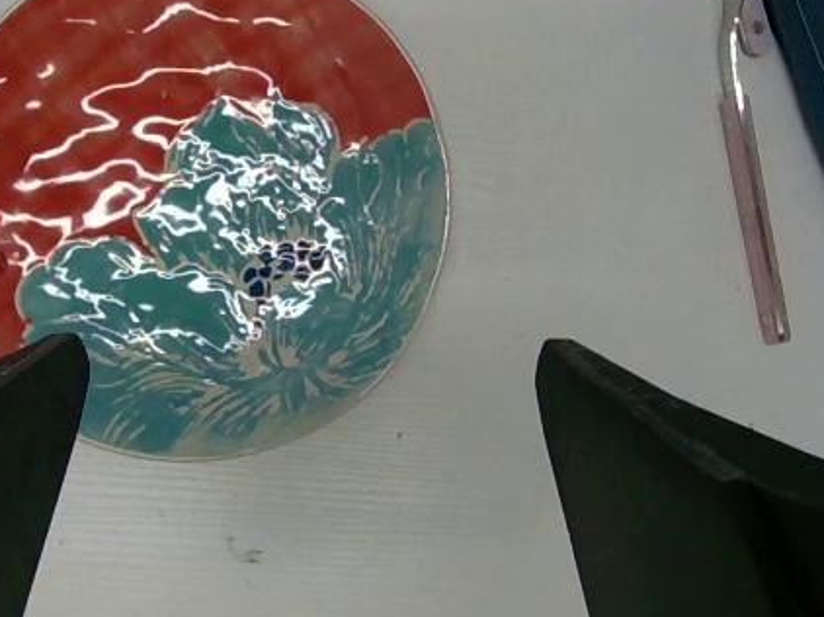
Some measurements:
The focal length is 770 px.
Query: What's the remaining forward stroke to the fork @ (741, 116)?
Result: About 0.195 m, forward only.
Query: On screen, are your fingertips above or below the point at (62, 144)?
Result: The fingertips appear below the point at (62, 144) in the picture.
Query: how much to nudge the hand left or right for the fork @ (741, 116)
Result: 0.191 m to the right, approximately.
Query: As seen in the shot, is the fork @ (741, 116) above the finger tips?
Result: Yes.
